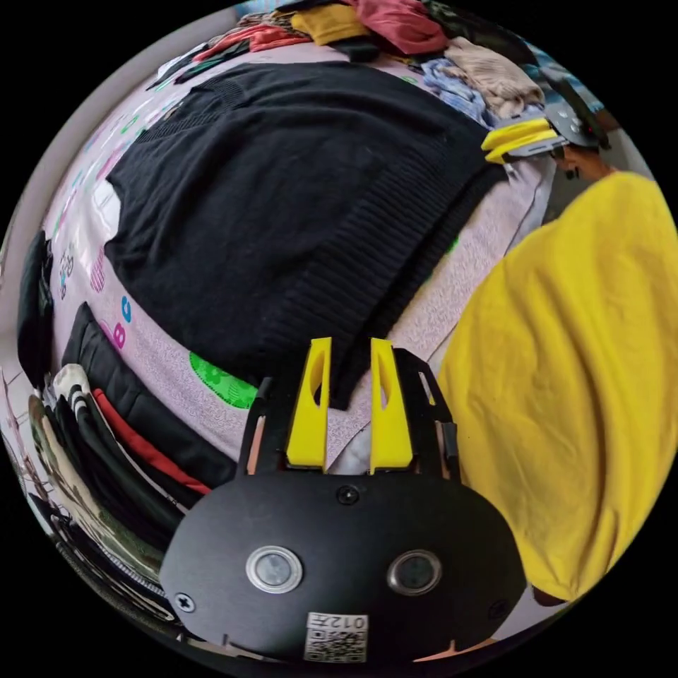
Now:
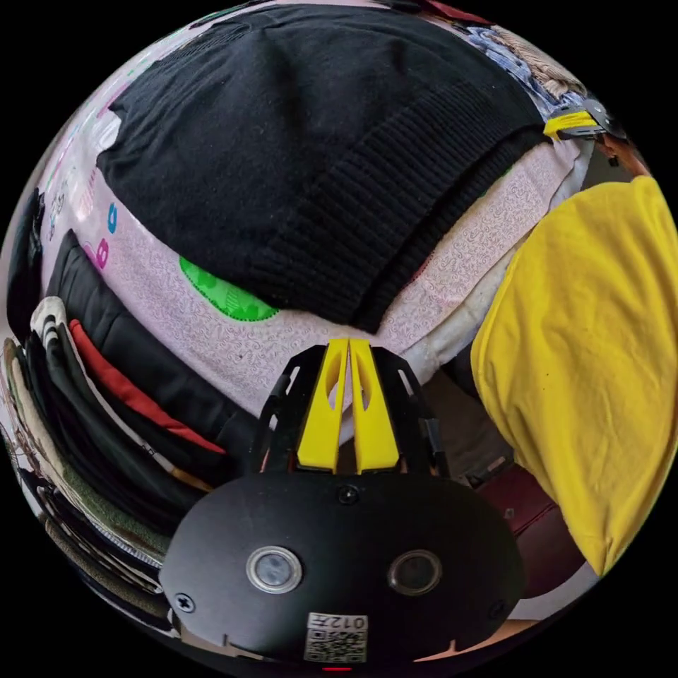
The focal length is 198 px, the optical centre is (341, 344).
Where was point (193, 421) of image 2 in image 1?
[208, 479]
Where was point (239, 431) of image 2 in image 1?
hidden
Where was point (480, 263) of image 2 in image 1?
[430, 342]
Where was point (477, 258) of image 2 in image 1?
[426, 338]
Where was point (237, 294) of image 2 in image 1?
[237, 388]
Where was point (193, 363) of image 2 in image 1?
[206, 435]
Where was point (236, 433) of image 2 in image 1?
hidden
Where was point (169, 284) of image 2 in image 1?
[184, 378]
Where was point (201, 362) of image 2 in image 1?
[212, 435]
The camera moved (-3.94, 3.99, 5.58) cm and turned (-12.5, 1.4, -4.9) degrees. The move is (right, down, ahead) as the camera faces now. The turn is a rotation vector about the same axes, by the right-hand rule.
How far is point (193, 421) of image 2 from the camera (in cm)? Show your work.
Match in image 1: (208, 479)
Lens distortion: too large to triangulate
Estimated depth ~ 19.4 cm
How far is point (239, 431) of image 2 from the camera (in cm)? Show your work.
Match in image 1: hidden, so can't triangulate
Estimated depth ~ 21.4 cm
